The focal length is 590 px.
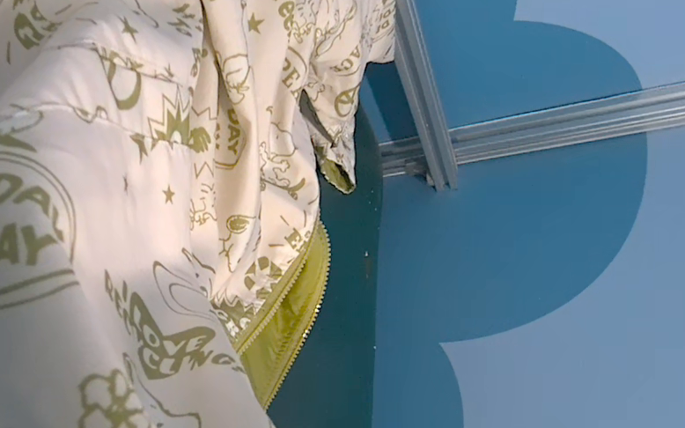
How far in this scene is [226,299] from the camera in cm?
29.3

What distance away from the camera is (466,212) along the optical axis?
2.780 ft

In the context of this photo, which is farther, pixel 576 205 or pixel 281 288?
pixel 576 205

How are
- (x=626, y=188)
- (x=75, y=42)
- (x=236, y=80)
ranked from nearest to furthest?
1. (x=75, y=42)
2. (x=236, y=80)
3. (x=626, y=188)

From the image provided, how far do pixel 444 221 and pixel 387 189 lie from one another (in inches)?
3.77

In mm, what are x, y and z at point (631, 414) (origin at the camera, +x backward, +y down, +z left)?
(-688, 214, -315)

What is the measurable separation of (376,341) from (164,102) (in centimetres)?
63.3

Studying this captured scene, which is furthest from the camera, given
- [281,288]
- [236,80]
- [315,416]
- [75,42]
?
[315,416]

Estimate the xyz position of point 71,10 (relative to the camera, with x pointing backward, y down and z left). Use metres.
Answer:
(-0.203, -0.063, 0.093)

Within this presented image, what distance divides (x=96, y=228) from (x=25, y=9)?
82 millimetres

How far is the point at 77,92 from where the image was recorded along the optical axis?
0.563ft

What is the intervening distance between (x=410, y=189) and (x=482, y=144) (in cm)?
10.6

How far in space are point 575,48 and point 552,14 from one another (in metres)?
0.062

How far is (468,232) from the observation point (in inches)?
32.84

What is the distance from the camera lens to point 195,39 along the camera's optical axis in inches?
10.60

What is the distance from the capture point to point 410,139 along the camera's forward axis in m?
0.861

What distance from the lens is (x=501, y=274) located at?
2.618ft

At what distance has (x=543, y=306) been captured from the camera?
0.765 metres

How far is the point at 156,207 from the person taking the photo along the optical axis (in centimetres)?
18.8

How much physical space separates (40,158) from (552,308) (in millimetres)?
712

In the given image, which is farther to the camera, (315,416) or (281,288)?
(315,416)

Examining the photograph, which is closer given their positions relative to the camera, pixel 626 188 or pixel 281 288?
pixel 281 288

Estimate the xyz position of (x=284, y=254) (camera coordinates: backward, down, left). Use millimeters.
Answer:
(-337, 24, 35)
